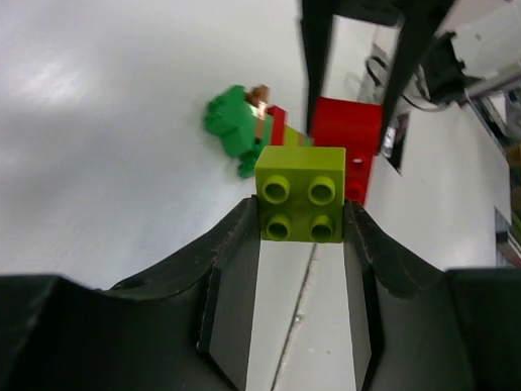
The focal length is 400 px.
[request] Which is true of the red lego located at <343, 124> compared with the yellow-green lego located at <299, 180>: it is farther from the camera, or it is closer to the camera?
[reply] farther
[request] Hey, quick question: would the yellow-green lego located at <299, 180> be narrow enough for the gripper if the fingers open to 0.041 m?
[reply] yes
